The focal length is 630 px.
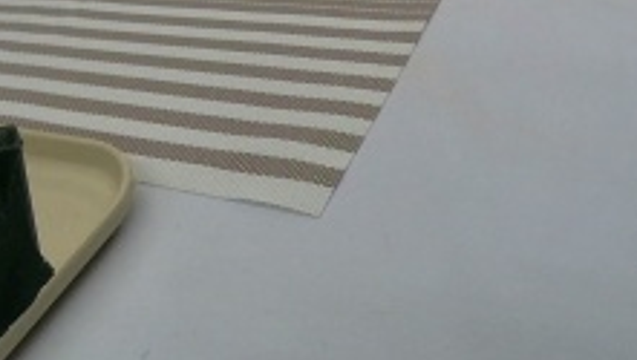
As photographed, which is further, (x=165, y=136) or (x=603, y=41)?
(x=603, y=41)

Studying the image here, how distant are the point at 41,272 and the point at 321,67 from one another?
22.5 cm

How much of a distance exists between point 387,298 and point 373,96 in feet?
0.371

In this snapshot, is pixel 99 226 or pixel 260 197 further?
pixel 260 197

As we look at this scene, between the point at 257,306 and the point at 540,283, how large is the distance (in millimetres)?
84

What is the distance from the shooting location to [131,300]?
199 millimetres

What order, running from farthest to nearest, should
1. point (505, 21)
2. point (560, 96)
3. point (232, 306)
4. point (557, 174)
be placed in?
point (505, 21) → point (560, 96) → point (557, 174) → point (232, 306)

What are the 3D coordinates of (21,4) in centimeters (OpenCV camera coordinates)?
(-20.0, -11.9, 41.0)

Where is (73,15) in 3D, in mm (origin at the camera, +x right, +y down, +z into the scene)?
(-154, -104, 386)

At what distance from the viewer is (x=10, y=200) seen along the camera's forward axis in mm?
82

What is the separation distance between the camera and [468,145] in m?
0.241

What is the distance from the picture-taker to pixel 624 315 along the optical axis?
0.174 metres

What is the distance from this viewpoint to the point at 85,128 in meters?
0.280

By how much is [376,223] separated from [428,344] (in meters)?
0.051

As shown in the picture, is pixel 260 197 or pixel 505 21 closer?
pixel 260 197

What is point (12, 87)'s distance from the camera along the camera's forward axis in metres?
0.318

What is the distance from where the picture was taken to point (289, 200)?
0.227 metres

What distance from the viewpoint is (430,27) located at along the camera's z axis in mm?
321

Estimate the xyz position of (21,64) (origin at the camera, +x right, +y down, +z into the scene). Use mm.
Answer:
(-164, -64, 337)

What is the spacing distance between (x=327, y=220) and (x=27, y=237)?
13.9cm

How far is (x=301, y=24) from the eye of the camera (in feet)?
1.113

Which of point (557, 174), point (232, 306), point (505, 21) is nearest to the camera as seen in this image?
point (232, 306)

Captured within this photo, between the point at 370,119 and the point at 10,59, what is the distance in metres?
0.217
